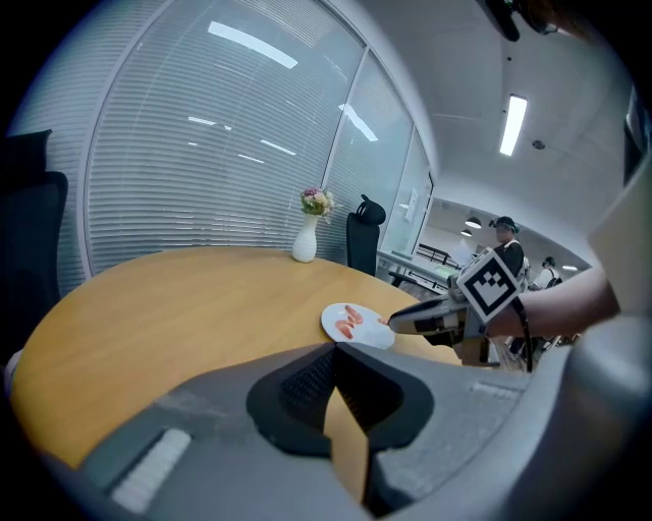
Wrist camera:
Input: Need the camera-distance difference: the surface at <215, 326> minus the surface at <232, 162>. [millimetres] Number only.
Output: -314
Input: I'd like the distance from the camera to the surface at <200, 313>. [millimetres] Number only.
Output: 211
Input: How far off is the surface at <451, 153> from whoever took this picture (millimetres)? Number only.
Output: 2373
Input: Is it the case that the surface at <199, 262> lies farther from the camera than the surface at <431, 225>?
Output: No.
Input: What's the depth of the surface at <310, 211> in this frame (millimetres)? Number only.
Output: 570
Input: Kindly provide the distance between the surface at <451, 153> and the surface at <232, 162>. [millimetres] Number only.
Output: 4085
